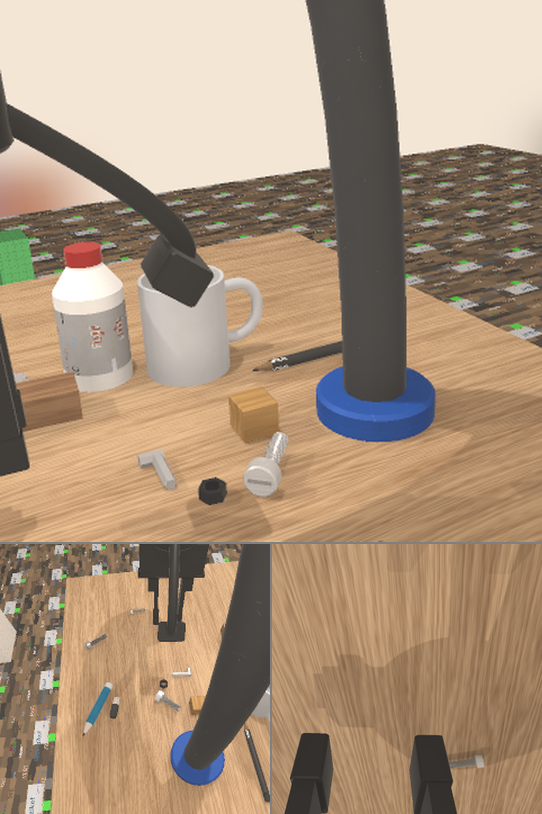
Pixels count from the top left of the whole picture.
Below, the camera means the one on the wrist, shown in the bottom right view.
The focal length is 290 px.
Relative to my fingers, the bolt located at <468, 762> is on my right.
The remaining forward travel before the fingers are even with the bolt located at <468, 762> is 5.5 centimetres.
